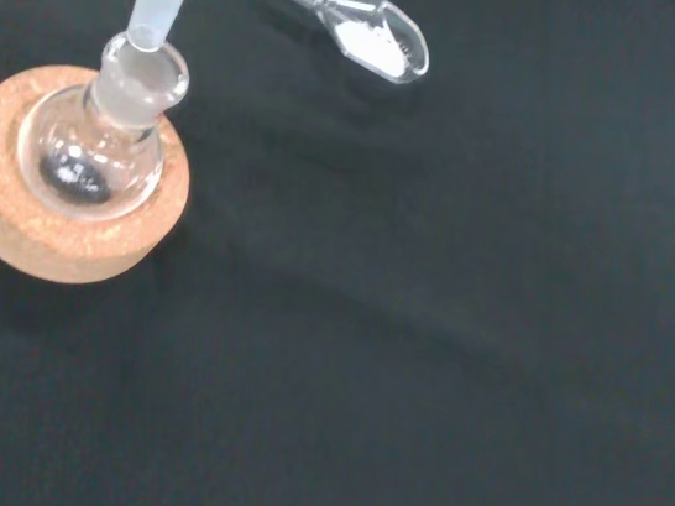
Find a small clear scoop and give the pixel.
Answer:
(362,34)

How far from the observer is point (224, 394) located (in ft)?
1.008

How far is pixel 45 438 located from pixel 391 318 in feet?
0.548

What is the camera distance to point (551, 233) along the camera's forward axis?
1.514 feet

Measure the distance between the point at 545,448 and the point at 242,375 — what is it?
0.175 meters

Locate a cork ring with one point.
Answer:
(16, 241)

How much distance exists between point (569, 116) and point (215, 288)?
0.306 meters

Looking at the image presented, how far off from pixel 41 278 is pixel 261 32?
177 mm

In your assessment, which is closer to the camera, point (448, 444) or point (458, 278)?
point (448, 444)

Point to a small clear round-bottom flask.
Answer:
[98, 152]

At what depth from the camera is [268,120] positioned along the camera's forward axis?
0.370 meters

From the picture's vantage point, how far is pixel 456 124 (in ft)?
1.472

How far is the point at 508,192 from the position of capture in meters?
0.452

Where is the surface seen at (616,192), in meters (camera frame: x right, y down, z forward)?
(0.190, -0.041, 0.515)

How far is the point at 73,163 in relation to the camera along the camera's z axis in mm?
266

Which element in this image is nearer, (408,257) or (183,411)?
(183,411)

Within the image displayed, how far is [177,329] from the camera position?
12.05 inches

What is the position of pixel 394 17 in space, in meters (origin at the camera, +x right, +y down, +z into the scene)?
(0.032, -0.130, 0.417)

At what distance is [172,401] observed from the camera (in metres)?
0.294

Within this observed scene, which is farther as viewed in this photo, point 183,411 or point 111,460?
point 183,411
